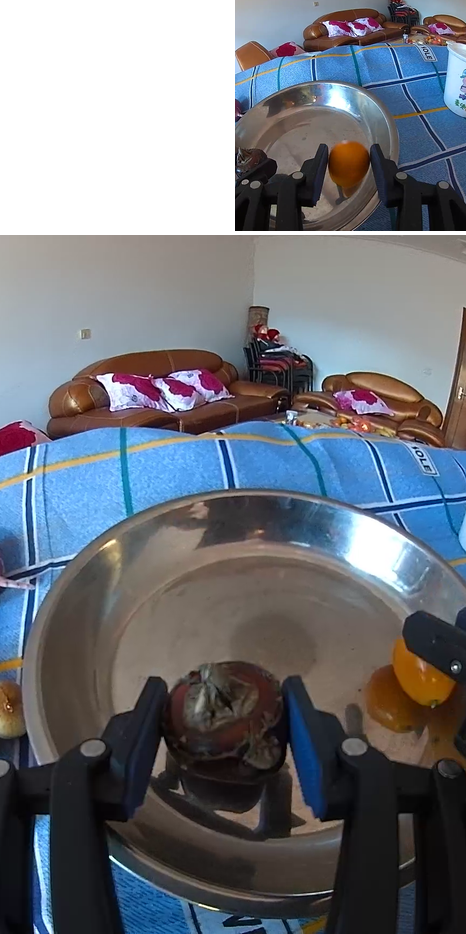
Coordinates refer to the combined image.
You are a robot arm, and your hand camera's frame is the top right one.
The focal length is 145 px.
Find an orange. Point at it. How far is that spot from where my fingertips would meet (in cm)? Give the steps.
Where the fingertips would meet: at (349, 150), depth ≈ 12.9 cm
Orange: at (348, 163), depth ≈ 10.2 cm
Ahead = object depth − fingertip depth = 10.2 − 12.9 = -2.7 cm
Right of the fingertips ≈ 0.0 cm
Down from the fingertips ≈ 0.3 cm
Straight-line distance = √(ahead² + right² + down²) = √((-2.7)² + 0.0² + 0.3²) = 2.7 cm
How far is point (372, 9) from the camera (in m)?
2.748
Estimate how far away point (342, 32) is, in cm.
203.2
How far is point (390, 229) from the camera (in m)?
0.091
